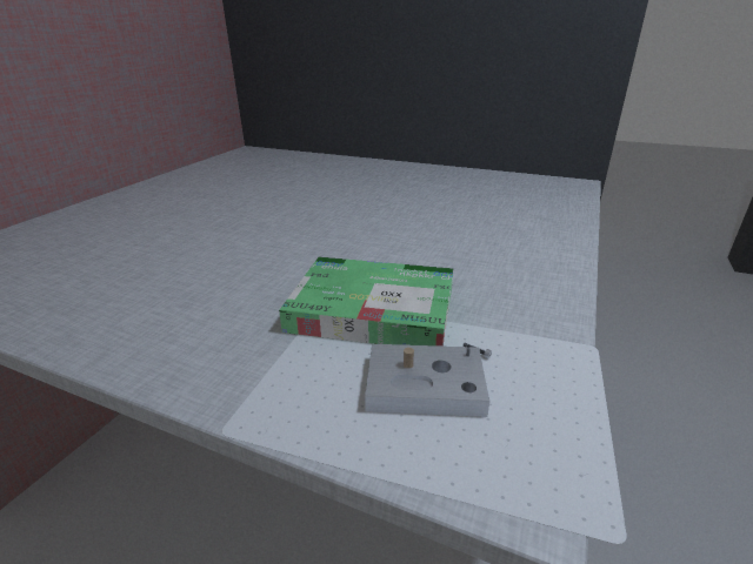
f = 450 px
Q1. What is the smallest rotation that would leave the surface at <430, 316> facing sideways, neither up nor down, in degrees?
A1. 90°.

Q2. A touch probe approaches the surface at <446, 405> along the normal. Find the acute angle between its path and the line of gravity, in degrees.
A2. 89°.

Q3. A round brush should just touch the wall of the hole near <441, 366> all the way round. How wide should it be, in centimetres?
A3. 2.2 centimetres.

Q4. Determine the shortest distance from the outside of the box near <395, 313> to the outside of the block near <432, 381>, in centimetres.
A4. 1.6 centimetres.

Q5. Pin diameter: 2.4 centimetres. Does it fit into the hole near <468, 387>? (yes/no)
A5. No.

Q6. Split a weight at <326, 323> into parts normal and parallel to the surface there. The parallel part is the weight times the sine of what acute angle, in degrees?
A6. 90°.

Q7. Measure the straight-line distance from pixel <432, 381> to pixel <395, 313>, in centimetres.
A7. 11.9 centimetres.

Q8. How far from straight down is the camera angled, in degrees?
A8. 60°.

